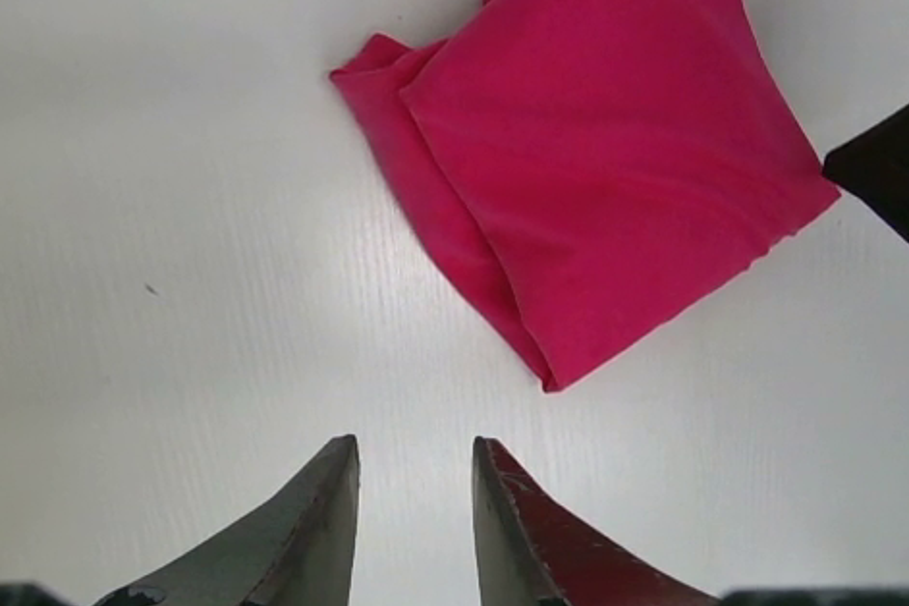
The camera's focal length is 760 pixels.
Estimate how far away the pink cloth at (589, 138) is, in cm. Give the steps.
Actual size ≈ 17.9 cm
Endpoints: (422, 240), (753, 38)
Apparent size = √((753 − 422)² + (240 − 38)²) = 388 px
Distance = focal length × actual size / apparent size = 760 × 17.9 / 388 = 35.1 cm
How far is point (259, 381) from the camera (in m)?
0.39
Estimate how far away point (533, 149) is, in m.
0.34
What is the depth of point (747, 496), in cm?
45.8
